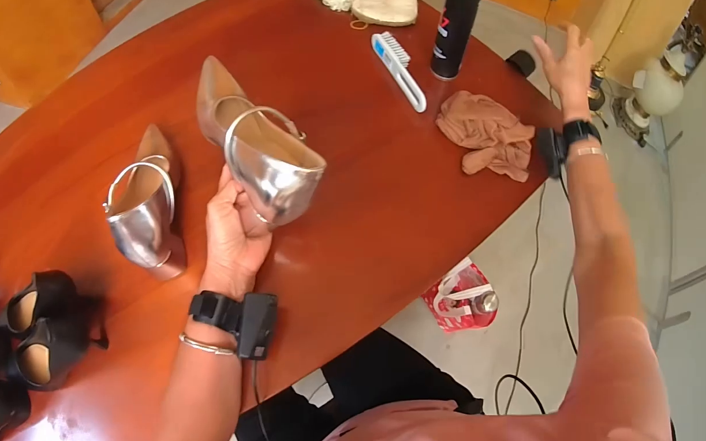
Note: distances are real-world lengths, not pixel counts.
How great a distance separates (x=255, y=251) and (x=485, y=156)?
0.332 m

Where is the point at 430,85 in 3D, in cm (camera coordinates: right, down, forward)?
(14.2, -23.7, 59.0)

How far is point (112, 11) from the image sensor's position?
1.723 m

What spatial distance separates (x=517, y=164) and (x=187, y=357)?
0.491m

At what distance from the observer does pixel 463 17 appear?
440 millimetres

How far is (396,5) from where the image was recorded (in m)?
0.594

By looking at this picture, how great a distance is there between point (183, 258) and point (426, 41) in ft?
1.852

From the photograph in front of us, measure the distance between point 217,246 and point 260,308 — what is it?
0.080 metres

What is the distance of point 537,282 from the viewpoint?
1.181m

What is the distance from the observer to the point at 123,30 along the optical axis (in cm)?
161.7

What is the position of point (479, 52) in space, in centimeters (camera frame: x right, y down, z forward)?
(24.5, -30.6, 58.2)

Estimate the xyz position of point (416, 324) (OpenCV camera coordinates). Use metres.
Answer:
(0.225, 0.361, 1.185)

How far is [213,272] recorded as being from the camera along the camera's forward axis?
1.153 feet

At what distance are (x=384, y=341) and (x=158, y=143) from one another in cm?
52.2

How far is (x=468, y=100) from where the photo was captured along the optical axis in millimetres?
485

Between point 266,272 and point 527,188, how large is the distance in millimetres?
379

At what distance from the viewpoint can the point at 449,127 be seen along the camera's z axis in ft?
1.599

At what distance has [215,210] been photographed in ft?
1.149
